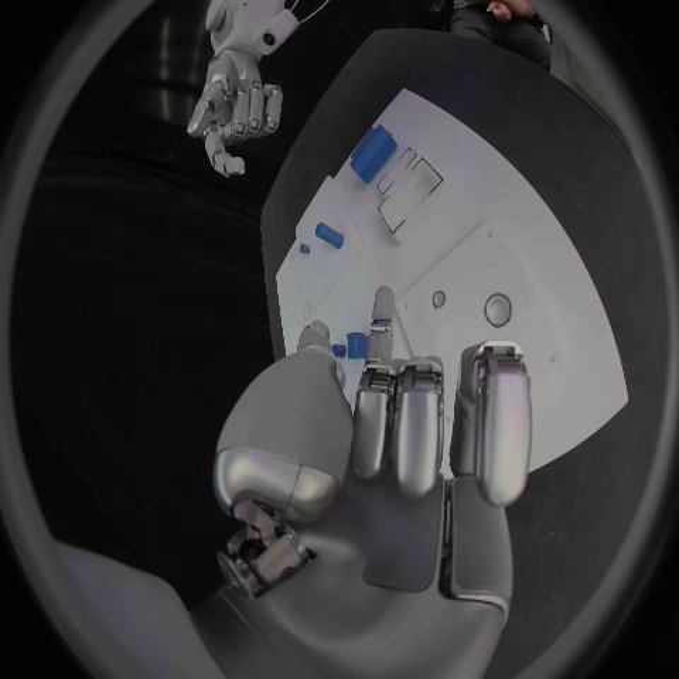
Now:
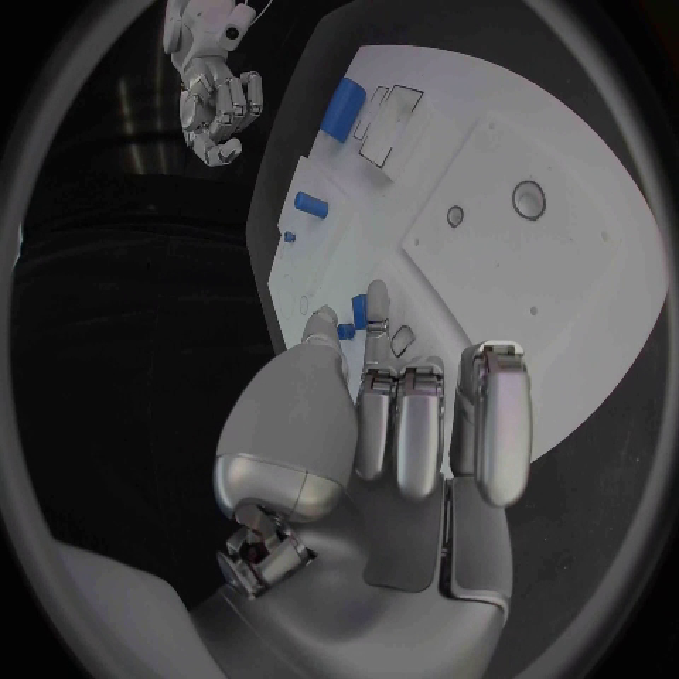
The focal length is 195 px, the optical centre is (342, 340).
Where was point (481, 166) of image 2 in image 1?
[471, 266]
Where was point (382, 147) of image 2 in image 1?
[398, 211]
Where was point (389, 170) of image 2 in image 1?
[399, 236]
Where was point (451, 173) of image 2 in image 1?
[446, 262]
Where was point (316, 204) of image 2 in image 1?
[333, 235]
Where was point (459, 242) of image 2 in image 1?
[436, 321]
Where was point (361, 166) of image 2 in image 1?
[378, 216]
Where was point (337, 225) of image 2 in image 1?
[347, 259]
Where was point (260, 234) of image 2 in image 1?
[277, 225]
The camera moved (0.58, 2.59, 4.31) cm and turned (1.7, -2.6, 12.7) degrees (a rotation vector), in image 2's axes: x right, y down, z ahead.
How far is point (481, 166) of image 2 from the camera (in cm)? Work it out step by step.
Match in image 1: (471, 266)
Lens distortion: too large to triangulate
Depth ≈ 9.0 cm
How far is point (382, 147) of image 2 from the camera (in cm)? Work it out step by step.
Match in image 1: (398, 211)
Lens distortion: too large to triangulate
Depth ≈ 14.0 cm
